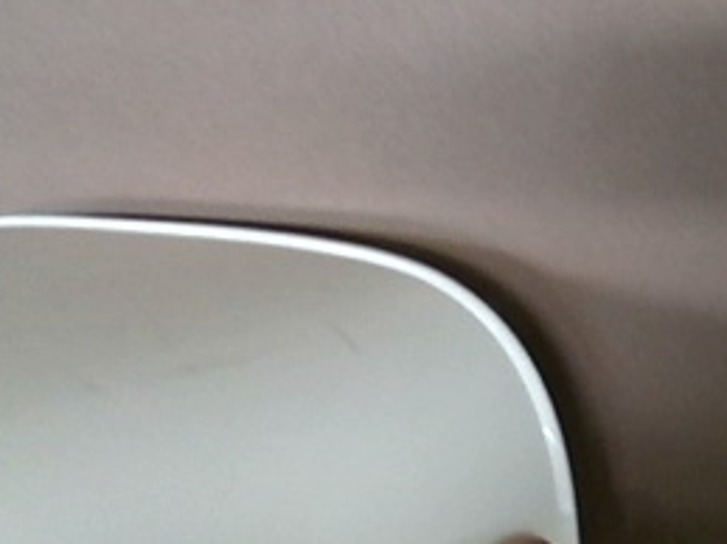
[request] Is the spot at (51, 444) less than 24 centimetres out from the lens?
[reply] Yes
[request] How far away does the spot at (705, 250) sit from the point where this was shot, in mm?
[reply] 208 millimetres
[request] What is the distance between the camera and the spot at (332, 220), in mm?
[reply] 270 millimetres
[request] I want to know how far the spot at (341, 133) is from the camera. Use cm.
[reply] 26.4 centimetres
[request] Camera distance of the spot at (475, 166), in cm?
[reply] 24.0 centimetres
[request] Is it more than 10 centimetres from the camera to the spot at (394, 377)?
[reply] Yes
